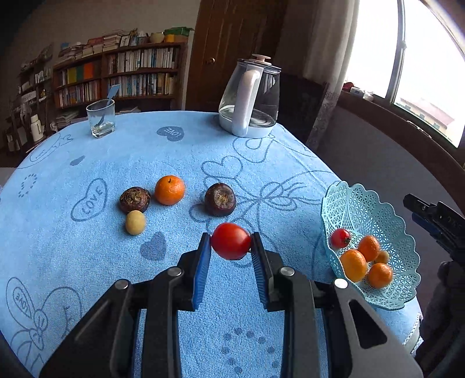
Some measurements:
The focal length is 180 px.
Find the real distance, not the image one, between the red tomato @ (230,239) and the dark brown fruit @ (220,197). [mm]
112mm
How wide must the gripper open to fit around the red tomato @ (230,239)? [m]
0.027m
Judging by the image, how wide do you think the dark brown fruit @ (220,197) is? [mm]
41mm
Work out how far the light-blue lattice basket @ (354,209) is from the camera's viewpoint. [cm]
25.5cm
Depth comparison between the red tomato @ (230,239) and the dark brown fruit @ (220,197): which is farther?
The dark brown fruit
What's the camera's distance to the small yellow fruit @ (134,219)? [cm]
17.5cm
